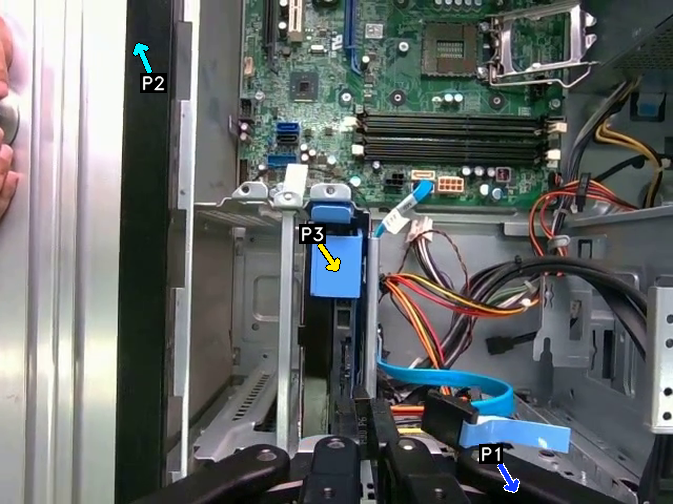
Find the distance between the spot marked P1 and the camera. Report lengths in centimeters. 9.4
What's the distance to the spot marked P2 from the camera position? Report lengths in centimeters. 16.4
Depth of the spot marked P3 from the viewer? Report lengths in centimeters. 17.9
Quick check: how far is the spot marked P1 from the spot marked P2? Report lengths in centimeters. 19.5
